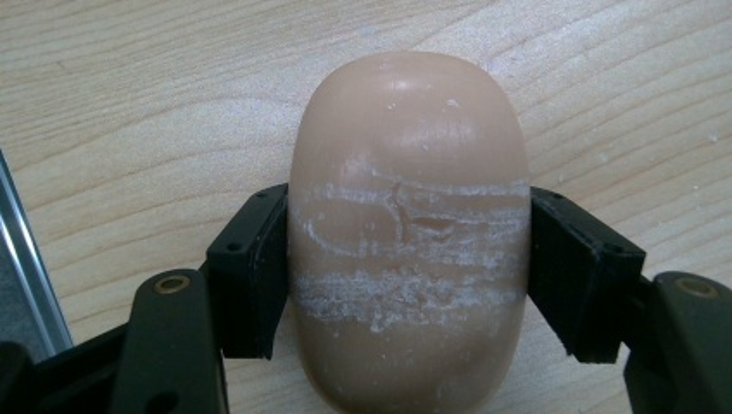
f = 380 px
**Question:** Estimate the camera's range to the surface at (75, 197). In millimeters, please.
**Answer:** Around 107 millimeters.

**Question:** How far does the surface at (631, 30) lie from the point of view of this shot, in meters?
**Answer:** Its depth is about 0.10 meters.

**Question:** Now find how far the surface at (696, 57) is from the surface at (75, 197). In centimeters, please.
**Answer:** It comes to 18 centimeters.

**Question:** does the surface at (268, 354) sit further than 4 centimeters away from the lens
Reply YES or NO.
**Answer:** YES.

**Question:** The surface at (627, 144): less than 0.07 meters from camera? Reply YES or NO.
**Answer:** NO.

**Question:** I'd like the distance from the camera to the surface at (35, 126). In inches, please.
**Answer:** 4 inches or so.

